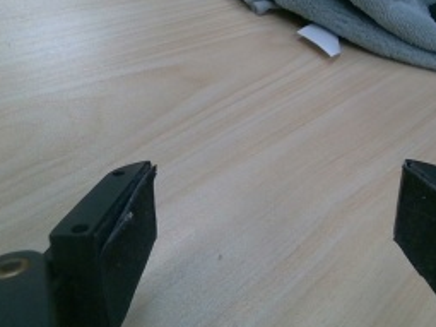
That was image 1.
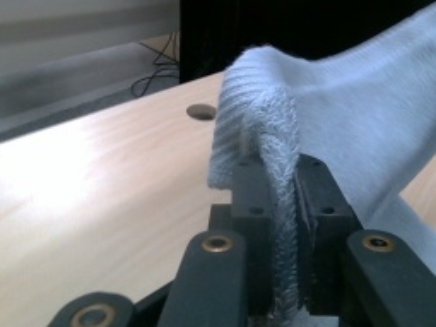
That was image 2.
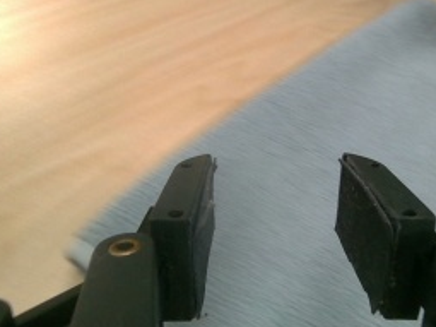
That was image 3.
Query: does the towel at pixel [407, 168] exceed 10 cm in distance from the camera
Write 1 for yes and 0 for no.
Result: 1
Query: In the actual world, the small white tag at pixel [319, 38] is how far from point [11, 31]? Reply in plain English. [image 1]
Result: I get 18.5 cm.
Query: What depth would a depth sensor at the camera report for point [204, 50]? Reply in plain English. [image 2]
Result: Estimated at 157.8 cm.
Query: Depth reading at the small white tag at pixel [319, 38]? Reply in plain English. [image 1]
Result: Somewhere near 24.9 cm.
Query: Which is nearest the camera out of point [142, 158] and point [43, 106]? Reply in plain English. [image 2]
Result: That's point [142, 158].
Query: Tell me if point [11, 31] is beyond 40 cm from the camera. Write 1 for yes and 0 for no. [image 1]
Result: 0
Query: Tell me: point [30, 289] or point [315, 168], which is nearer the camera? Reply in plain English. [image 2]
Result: Point [315, 168], by the look of it.
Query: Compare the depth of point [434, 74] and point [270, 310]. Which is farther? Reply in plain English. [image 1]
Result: Probably point [434, 74].
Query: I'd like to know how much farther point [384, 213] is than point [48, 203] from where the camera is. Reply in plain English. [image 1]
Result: Something like 2.6 cm.
